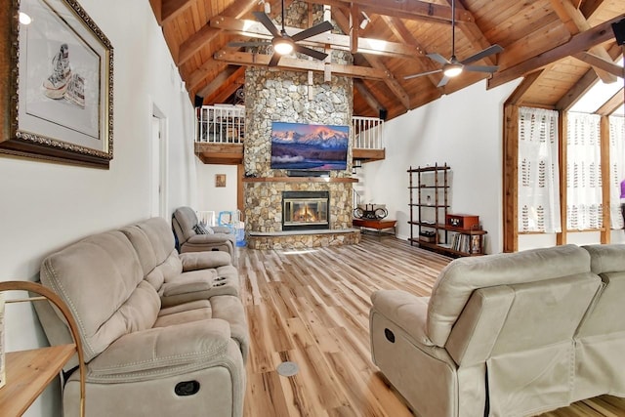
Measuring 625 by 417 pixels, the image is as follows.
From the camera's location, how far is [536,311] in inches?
57.7

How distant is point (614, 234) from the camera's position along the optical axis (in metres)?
6.00

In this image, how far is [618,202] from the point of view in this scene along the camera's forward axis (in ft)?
19.6

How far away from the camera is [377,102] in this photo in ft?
29.7

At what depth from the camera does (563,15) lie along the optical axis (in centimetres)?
418

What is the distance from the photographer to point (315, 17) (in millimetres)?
7191

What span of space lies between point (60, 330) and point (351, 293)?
309 cm

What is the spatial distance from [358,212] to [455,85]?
418 centimetres

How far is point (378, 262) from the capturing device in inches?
221

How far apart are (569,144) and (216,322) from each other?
6.74 m

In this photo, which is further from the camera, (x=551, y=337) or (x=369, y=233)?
(x=369, y=233)

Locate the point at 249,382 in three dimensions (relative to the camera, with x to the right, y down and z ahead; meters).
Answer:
(-0.42, 1.16, 2.10)

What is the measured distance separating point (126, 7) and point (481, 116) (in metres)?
5.58

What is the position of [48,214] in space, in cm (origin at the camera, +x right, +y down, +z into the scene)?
(-125, 3, 148)

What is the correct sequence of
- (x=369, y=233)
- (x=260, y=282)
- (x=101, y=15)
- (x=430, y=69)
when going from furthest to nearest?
(x=369, y=233) > (x=430, y=69) > (x=260, y=282) > (x=101, y=15)

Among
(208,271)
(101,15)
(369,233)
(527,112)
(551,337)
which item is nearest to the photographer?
(551,337)

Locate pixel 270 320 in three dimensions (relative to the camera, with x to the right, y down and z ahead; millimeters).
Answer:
(-421, 1112, 3113)

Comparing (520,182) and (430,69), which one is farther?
(430,69)

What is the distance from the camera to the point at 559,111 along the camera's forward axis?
5562 mm

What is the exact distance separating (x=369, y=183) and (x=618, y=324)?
842 cm

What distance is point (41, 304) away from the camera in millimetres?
1271

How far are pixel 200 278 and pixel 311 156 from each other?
16.7 feet

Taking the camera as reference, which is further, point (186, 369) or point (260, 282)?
point (260, 282)
